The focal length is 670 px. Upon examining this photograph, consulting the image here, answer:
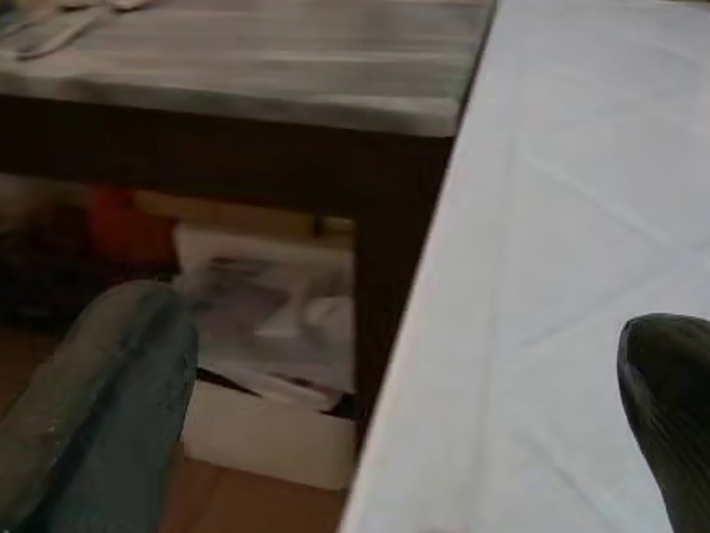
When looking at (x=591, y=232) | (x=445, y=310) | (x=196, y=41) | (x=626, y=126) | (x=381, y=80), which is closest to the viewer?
(x=445, y=310)

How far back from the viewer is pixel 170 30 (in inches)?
19.47

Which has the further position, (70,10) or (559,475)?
(70,10)

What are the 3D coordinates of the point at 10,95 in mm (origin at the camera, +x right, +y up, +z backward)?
(-224, 111, -438)

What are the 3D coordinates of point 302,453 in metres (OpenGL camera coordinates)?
(-0.074, -0.267, -0.938)

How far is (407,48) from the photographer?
459mm

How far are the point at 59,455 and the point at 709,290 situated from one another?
22.7 centimetres

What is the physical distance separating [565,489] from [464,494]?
0.03 metres

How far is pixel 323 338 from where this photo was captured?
875 millimetres

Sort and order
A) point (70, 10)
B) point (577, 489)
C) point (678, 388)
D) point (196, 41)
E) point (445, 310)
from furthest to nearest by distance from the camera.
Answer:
point (70, 10) → point (196, 41) → point (445, 310) → point (577, 489) → point (678, 388)

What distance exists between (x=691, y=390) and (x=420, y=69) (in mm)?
370

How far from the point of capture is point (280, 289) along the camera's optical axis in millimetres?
957

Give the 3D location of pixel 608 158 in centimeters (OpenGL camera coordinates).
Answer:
(12.4, 5.2, -32.0)

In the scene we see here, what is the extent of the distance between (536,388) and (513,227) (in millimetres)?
93

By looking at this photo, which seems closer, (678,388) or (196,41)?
(678,388)

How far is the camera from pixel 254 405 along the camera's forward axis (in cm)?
89.0

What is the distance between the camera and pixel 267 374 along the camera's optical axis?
33.32 inches

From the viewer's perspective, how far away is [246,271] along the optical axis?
99.9 centimetres

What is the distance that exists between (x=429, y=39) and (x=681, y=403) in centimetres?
43.4

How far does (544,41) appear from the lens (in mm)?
490

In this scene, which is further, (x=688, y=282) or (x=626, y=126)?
(x=626, y=126)

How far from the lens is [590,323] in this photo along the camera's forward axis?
21.4 centimetres
